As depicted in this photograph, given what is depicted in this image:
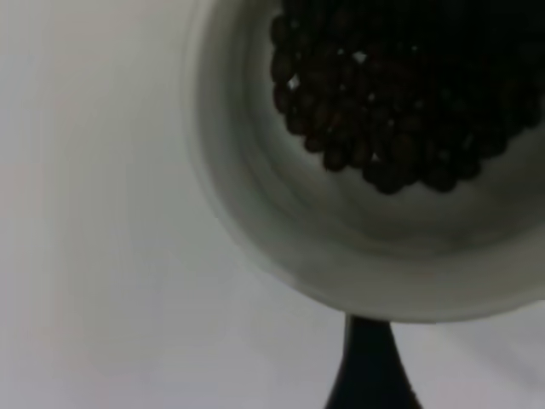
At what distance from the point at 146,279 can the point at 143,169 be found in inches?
2.03

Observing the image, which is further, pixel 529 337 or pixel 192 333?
pixel 192 333

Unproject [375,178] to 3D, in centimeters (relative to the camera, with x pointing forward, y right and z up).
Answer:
(19.1, 3.5, 1.2)

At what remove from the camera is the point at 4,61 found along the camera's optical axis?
21.7cm

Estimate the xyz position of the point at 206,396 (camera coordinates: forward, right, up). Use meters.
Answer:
(0.249, -0.034, -0.088)

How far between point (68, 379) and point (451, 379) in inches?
7.29

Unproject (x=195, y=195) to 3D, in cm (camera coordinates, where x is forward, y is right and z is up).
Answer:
(21.8, -3.5, 0.6)

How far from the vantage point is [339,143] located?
0.191 meters

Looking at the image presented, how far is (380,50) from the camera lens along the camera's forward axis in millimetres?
179

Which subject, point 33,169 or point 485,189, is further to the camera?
point 33,169

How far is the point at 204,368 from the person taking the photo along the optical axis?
0.798 ft

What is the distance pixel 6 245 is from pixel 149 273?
74mm

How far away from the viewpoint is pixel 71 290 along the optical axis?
24.7 centimetres

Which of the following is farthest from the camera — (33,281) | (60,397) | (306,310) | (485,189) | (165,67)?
(60,397)

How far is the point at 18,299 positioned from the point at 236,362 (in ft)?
0.371

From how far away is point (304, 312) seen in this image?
223 mm

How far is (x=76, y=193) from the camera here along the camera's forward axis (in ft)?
0.750

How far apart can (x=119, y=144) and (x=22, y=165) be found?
0.168ft

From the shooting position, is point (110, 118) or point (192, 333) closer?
point (110, 118)

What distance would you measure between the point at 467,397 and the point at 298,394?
7.1cm

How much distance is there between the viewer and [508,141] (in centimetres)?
17.9

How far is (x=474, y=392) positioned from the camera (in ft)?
0.700

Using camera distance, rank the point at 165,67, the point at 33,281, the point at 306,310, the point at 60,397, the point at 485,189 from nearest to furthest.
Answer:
the point at 485,189 → the point at 165,67 → the point at 306,310 → the point at 33,281 → the point at 60,397
